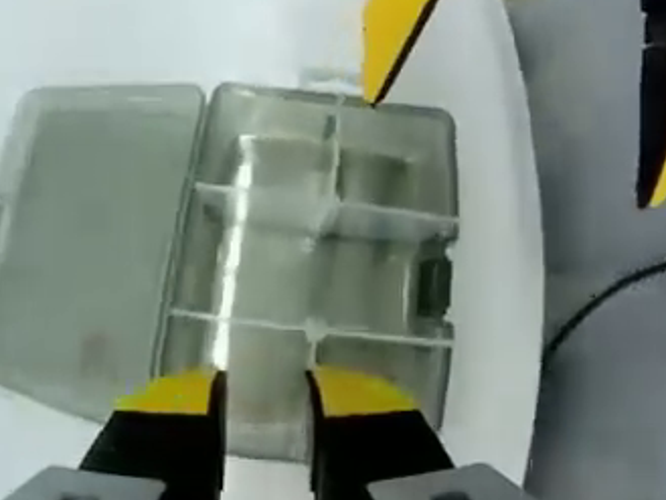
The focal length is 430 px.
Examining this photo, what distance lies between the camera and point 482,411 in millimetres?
220

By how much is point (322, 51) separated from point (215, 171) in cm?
11.0

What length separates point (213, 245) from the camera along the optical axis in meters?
0.212

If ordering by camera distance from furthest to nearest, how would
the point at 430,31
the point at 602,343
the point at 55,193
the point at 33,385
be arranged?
the point at 430,31 → the point at 602,343 → the point at 55,193 → the point at 33,385

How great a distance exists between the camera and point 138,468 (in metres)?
0.067

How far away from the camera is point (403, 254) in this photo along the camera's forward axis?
226mm

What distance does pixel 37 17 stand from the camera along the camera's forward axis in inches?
8.82

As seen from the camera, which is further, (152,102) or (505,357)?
(505,357)

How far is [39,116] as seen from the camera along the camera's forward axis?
0.194 meters

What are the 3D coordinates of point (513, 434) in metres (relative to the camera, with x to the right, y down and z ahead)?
(0.108, 0.110, 0.220)

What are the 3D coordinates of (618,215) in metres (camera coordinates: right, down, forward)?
(0.185, -0.013, 0.230)

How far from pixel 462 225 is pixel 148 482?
0.696 ft

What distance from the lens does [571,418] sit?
0.746 feet

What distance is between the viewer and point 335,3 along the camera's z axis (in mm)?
258

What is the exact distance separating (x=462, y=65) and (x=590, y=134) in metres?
0.101

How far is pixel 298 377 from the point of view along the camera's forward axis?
0.209 metres

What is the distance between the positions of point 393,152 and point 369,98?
0.128 meters

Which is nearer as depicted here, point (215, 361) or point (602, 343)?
point (215, 361)

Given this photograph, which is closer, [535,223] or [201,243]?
[201,243]

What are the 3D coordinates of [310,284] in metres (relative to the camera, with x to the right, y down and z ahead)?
(-0.011, 0.017, 0.219)

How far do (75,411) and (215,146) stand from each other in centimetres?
14.5

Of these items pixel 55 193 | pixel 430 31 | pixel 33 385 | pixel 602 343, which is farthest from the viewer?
pixel 430 31

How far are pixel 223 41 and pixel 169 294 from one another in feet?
0.547
